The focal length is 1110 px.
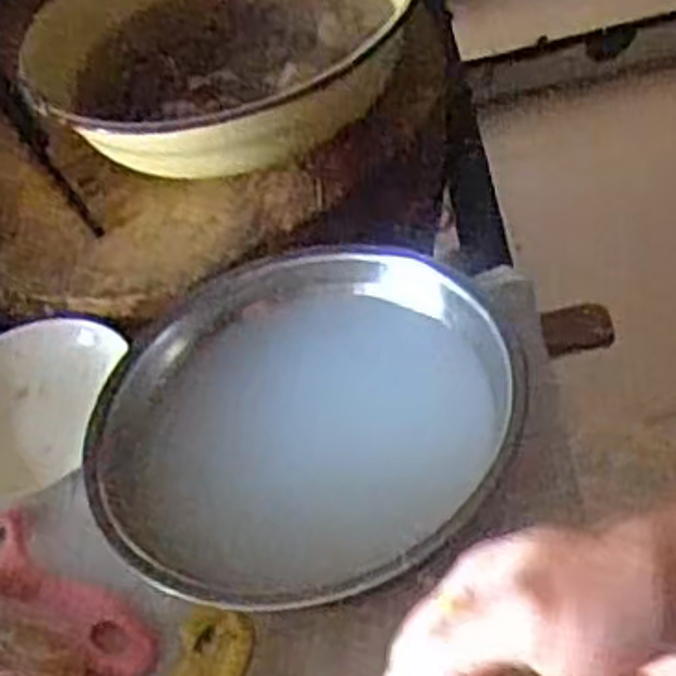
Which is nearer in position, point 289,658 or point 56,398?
point 289,658

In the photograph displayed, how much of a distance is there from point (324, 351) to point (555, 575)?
9.49 inches

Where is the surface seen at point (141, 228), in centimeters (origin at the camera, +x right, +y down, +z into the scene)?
(-10.9, -6.1, 62.3)

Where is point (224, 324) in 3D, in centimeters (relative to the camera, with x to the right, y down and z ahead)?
(-5.4, -0.7, 53.1)

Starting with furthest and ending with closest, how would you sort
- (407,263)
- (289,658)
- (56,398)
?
(56,398) > (407,263) > (289,658)

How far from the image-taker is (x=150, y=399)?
0.507 metres

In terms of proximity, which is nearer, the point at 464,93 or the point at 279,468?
the point at 279,468

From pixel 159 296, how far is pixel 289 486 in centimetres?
14.9

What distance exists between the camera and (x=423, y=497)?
0.481m

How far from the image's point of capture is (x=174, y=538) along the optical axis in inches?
18.33

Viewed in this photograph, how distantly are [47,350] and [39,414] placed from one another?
3.8 cm

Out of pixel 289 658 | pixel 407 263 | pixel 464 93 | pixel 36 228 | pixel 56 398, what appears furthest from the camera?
pixel 464 93

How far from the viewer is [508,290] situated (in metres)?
0.575

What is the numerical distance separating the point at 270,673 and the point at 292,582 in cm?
3.7

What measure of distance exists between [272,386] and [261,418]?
0.056ft

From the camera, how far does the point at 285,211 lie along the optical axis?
0.608 m

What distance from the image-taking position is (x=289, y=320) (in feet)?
1.738

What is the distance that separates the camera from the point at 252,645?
0.440 metres

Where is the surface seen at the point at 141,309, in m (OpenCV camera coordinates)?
(-0.104, -0.015, 0.589)

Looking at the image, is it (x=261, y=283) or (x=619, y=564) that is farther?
(x=261, y=283)

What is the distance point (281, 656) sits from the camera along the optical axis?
453 millimetres

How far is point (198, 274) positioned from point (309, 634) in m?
0.212

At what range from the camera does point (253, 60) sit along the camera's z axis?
652mm
